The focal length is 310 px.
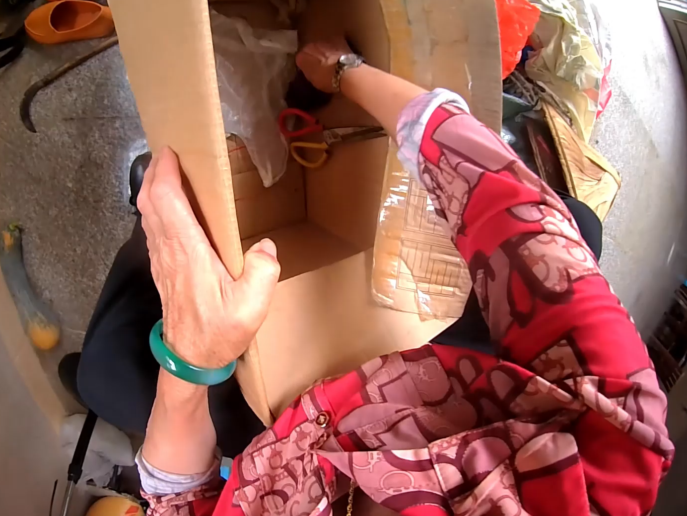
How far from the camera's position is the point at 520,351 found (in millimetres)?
146

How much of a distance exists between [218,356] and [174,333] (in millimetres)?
31

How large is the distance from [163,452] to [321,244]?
18.46 inches

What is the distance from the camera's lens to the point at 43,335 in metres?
0.489

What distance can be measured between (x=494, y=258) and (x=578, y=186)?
0.464 m

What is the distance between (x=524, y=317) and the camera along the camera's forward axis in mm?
146

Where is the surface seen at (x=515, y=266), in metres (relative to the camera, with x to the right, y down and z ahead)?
(0.099, 0.004, 0.155)

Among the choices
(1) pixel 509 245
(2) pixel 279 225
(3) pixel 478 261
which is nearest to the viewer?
(1) pixel 509 245

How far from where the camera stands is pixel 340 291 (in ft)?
1.081

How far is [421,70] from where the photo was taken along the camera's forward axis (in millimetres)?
289

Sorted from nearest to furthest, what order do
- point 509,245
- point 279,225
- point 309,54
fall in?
point 509,245, point 309,54, point 279,225

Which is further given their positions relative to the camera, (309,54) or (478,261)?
(309,54)

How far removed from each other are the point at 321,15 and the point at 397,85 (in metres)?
0.271

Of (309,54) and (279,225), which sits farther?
(279,225)

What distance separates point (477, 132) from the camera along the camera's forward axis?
19.4 cm

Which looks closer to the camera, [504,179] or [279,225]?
[504,179]

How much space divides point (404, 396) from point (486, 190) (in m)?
0.142

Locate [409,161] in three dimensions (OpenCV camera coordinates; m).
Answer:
(0.058, -0.081, 0.247)

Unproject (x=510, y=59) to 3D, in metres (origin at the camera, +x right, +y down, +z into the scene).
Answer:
(0.294, -0.323, 0.374)

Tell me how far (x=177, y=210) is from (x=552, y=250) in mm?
211

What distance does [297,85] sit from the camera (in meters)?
0.444

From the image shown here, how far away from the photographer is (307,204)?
617 millimetres

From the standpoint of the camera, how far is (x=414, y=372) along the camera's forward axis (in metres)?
0.192
